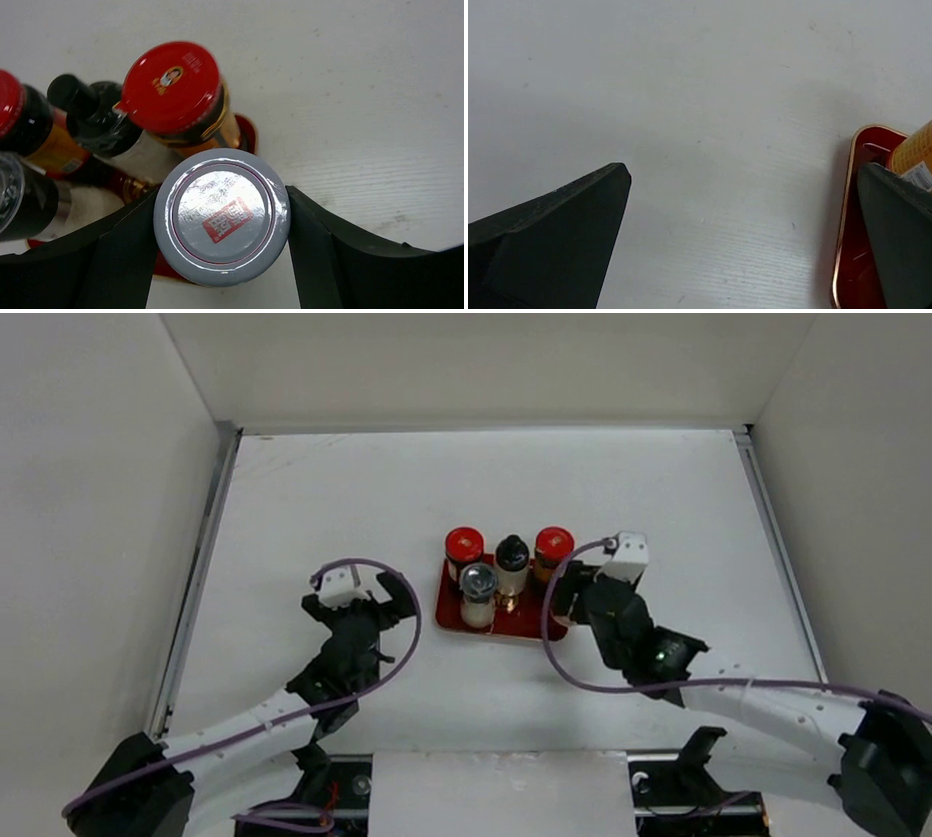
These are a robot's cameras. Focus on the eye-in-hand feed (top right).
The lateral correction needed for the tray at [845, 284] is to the right.
